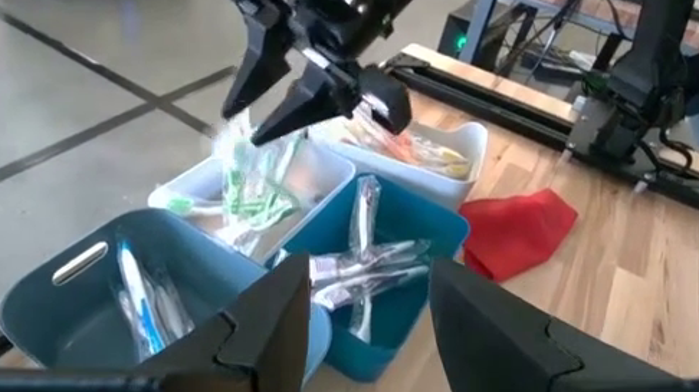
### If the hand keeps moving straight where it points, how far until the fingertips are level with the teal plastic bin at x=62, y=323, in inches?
Still 8.0 in.

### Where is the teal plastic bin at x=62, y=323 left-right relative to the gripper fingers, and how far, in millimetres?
216 mm to the left to line up with the teal plastic bin at x=62, y=323.

